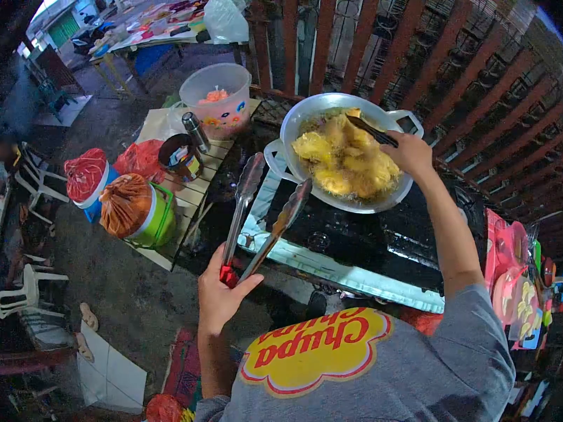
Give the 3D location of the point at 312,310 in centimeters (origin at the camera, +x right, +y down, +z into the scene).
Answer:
(18.1, 58.5, 116.6)

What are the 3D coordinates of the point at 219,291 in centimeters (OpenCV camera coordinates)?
(-8.9, 11.4, 28.4)

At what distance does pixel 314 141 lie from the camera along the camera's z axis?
0.493 m

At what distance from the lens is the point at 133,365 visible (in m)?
1.017

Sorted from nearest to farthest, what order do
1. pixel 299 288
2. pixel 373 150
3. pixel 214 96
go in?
pixel 373 150, pixel 214 96, pixel 299 288

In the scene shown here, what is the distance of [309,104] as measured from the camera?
49.3 centimetres

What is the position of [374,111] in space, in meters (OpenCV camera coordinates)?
(0.248, -0.271, 0.500)

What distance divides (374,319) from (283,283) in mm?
1015

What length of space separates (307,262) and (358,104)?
454mm

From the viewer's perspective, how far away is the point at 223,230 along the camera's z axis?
1.285 m

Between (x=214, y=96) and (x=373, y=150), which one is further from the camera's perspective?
(x=214, y=96)

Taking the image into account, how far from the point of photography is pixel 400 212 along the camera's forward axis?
493 millimetres

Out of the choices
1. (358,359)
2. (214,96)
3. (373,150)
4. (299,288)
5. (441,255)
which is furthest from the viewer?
(299,288)

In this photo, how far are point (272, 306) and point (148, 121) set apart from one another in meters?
1.280

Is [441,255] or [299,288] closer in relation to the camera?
[441,255]

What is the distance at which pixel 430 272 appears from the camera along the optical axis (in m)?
0.488

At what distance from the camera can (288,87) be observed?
117.6 cm

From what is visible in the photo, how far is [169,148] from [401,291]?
3.414 ft

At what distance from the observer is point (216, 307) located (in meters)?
0.279

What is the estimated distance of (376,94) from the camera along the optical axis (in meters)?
1.072

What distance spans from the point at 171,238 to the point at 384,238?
773 millimetres

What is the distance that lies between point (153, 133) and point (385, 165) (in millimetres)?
1087
